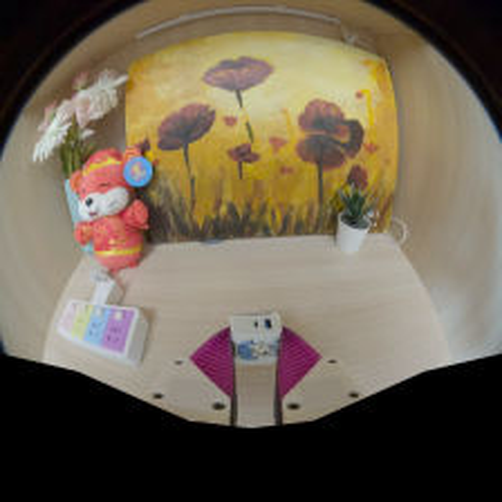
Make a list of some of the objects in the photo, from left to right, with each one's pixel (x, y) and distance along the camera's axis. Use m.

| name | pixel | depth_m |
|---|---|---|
| white power adapter | [106, 292] | 0.239 |
| red plush toy | [115, 222] | 0.271 |
| yellow flower painting | [247, 133] | 0.261 |
| white power adapter | [256, 339] | 0.132 |
| potted green plant | [355, 222] | 0.296 |

